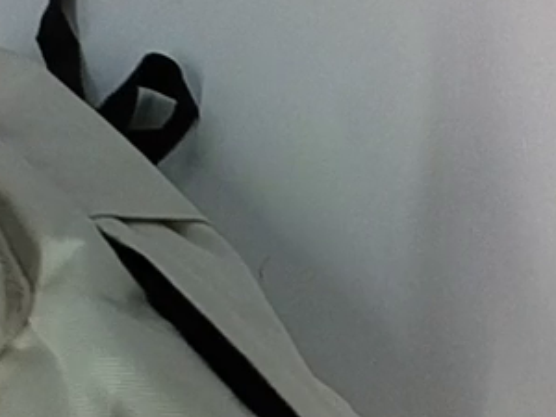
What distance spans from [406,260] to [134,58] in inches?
8.23

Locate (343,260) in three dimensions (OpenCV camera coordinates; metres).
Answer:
(0.030, 0.023, 0.289)

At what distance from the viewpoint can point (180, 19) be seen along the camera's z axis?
15.02 inches

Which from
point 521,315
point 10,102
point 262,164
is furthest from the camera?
point 262,164

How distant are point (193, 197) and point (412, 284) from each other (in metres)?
0.120

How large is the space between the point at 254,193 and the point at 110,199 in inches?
5.28

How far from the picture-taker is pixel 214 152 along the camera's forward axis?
0.332 m

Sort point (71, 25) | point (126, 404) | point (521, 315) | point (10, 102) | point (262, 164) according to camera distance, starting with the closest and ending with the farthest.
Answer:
1. point (126, 404)
2. point (10, 102)
3. point (521, 315)
4. point (262, 164)
5. point (71, 25)

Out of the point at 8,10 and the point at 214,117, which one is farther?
the point at 8,10

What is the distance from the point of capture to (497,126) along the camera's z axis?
295 millimetres

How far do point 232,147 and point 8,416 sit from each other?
21.4 centimetres

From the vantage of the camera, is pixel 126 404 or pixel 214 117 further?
pixel 214 117

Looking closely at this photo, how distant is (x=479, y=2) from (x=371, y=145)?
106 millimetres

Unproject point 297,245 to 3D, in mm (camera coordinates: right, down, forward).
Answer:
(9, 17, 298)

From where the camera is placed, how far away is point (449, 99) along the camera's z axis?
309 mm

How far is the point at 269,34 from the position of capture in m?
0.356

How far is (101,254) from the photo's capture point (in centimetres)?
15.3

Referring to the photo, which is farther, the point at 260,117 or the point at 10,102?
the point at 260,117

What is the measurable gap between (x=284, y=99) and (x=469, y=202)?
112 mm

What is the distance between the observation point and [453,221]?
0.282 metres

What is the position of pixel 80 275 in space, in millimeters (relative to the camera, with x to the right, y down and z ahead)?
(-47, 16, 147)

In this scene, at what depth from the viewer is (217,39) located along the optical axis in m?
0.365

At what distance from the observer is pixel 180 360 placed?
13.5 centimetres
